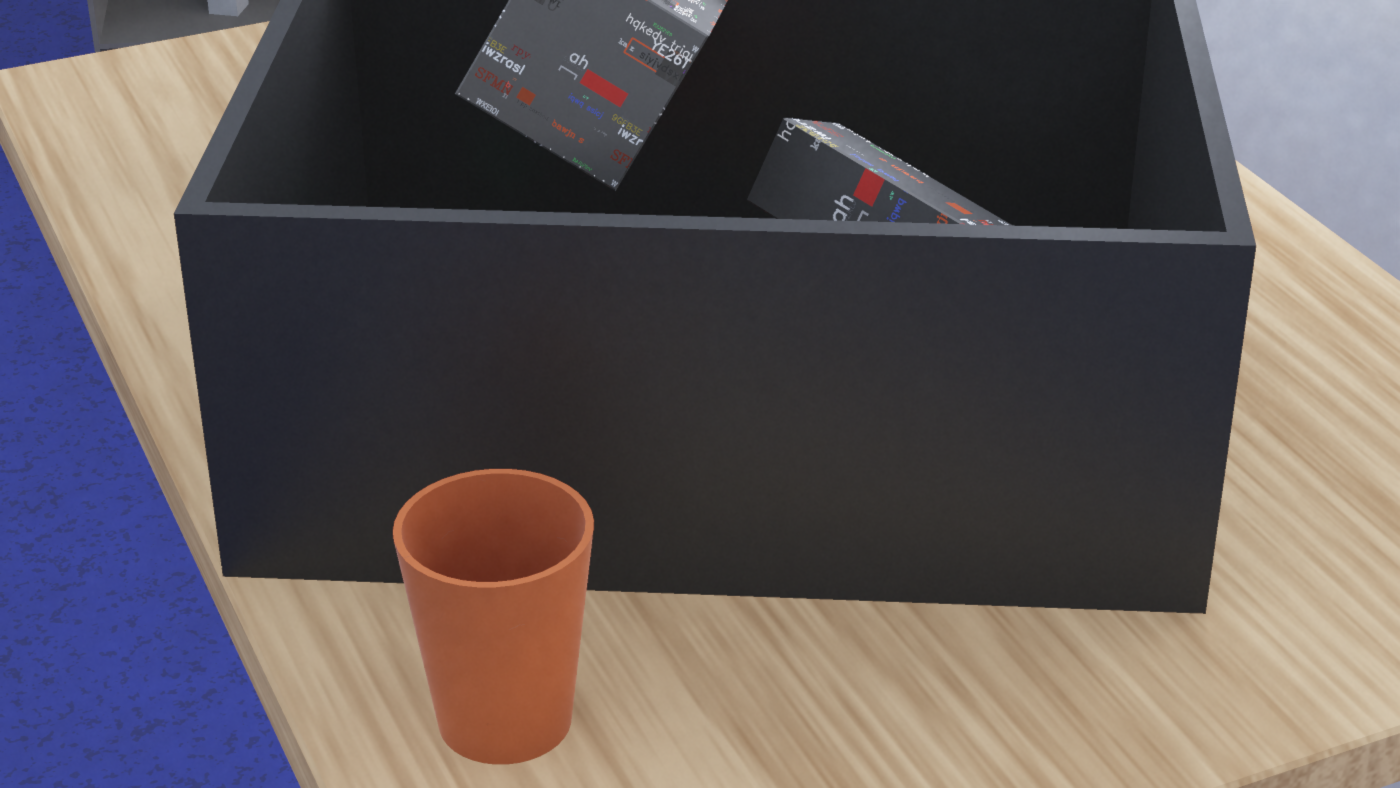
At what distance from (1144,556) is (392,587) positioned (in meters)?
0.303

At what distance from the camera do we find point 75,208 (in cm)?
128.1

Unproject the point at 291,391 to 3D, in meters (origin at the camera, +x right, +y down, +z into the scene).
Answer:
(-0.159, -0.001, 0.966)

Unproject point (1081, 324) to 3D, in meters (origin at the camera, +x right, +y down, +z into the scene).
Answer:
(0.142, -0.026, 0.926)

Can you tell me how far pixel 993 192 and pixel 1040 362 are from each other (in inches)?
11.91

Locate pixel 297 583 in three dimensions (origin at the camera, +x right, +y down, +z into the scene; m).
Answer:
(-0.165, 0.078, 1.015)

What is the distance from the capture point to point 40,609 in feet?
7.823

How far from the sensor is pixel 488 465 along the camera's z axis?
979mm

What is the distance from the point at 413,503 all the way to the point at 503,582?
0.059m

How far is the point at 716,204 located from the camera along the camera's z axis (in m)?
1.239

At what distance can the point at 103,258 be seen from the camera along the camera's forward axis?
4.059 feet

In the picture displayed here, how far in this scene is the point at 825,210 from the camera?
3.395 feet

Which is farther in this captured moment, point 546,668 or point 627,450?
point 627,450

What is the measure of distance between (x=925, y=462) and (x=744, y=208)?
0.307 metres

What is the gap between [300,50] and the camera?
3.566 ft

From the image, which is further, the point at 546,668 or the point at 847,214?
the point at 847,214

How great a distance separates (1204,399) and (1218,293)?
4.7 cm

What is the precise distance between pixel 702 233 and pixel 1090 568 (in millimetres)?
214

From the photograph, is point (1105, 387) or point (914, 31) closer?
point (1105, 387)

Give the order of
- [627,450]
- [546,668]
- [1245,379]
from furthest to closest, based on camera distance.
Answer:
[1245,379], [627,450], [546,668]

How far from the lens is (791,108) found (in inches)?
47.55

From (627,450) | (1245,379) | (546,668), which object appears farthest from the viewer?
(1245,379)

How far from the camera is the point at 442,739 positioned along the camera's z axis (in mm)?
934
